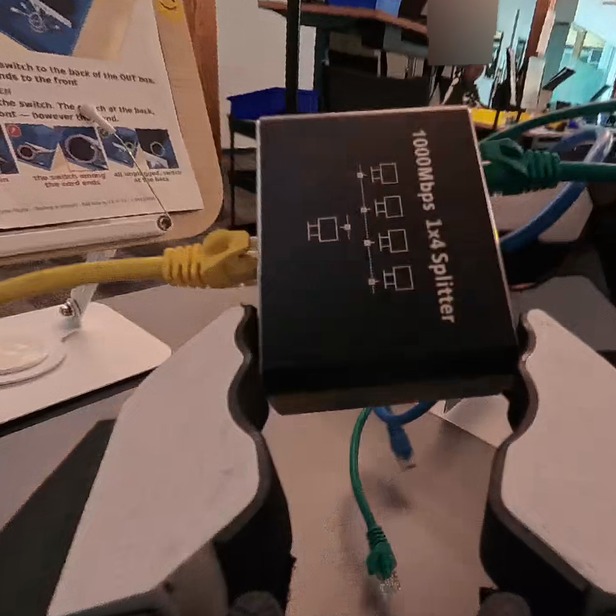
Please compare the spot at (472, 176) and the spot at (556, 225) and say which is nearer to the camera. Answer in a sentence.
Of the spot at (472, 176) and the spot at (556, 225), the shallower in depth is the spot at (472, 176).
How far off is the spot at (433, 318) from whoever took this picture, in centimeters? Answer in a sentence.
The camera's distance to the spot at (433, 318) comes out to 11.4 cm.
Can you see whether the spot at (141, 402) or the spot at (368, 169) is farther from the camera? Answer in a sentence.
Comparing the spot at (368, 169) and the spot at (141, 402), the more distant object is the spot at (368, 169).
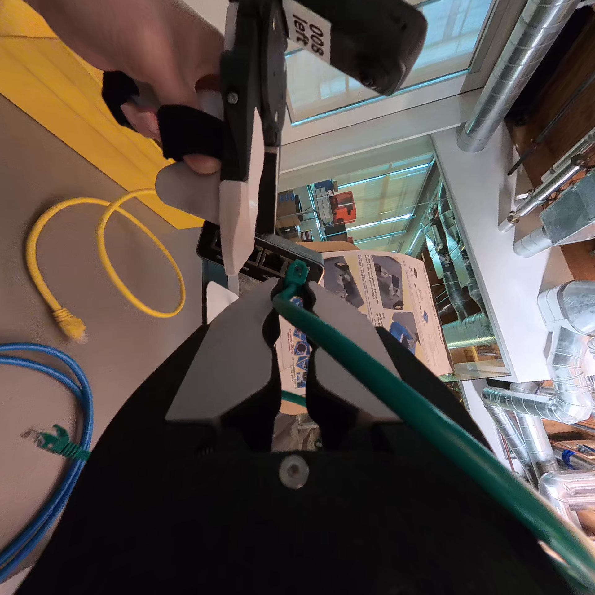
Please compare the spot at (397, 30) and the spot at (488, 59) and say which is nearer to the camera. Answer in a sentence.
Of the spot at (397, 30) and the spot at (488, 59), the shallower in depth is the spot at (397, 30).
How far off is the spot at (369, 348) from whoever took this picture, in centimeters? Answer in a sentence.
The camera's distance to the spot at (369, 348) comes out to 8.5 cm.
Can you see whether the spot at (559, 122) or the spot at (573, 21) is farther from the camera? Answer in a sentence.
Comparing the spot at (573, 21) and the spot at (559, 122), the more distant object is the spot at (559, 122).
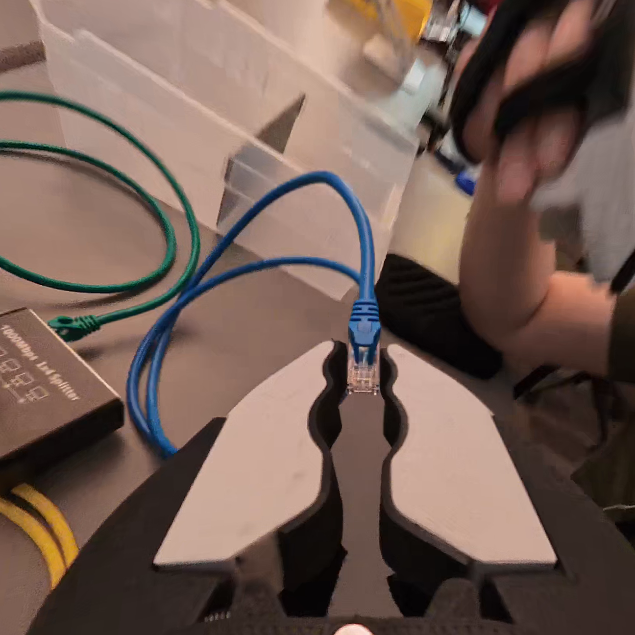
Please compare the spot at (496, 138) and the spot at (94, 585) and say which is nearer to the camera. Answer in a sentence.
Of the spot at (496, 138) and the spot at (94, 585), the shallower in depth is the spot at (94, 585).
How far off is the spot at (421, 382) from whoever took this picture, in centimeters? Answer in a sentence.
The camera's distance to the spot at (421, 382) comes out to 10.2 cm.
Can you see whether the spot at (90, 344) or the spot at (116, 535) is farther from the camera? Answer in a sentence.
Comparing the spot at (116, 535) and the spot at (90, 344), the more distant object is the spot at (90, 344).
